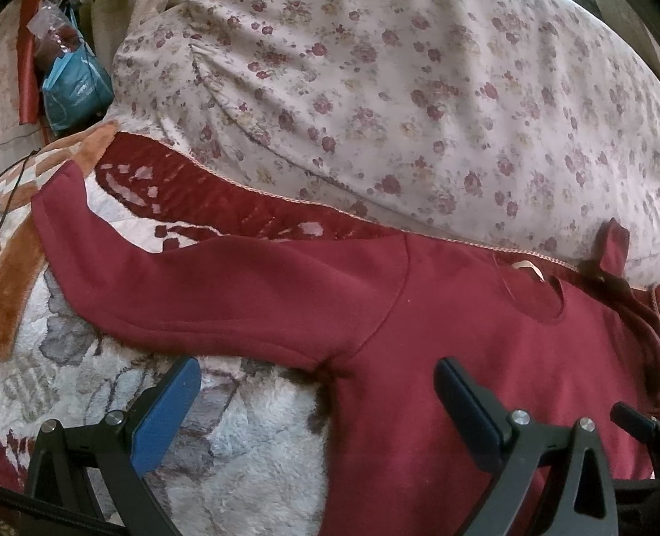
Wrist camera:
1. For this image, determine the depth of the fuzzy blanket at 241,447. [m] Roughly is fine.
I'd estimate 0.13 m.
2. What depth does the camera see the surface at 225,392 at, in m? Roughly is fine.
Roughly 0.15 m.
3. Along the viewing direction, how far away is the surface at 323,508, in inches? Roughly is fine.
About 4 in.
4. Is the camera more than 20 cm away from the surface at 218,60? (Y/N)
Y
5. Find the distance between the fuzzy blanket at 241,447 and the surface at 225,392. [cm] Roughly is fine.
About 4 cm.
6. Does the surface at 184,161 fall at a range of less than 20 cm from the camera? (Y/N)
N
